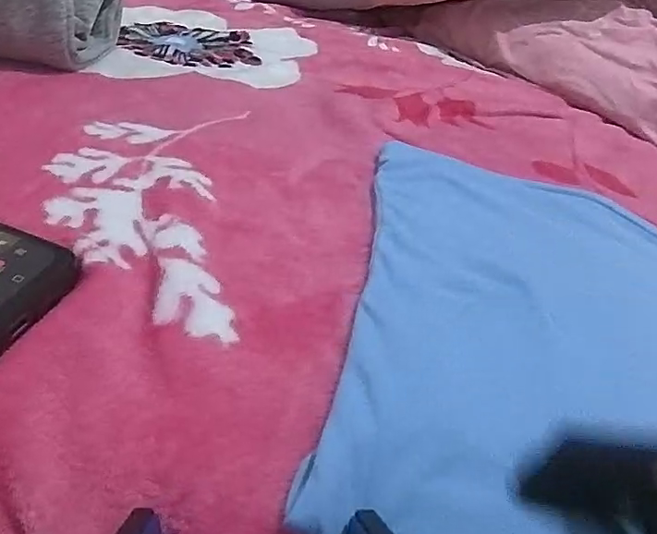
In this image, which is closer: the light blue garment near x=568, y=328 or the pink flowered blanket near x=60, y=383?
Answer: the pink flowered blanket
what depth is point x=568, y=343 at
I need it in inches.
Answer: around 10.0 in
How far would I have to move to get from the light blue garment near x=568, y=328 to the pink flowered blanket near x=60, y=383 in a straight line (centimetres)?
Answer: around 19.2 cm
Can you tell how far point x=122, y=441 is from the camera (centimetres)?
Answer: around 15.9 cm
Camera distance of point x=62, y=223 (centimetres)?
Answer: around 23.9 cm
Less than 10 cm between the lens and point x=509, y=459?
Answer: nope
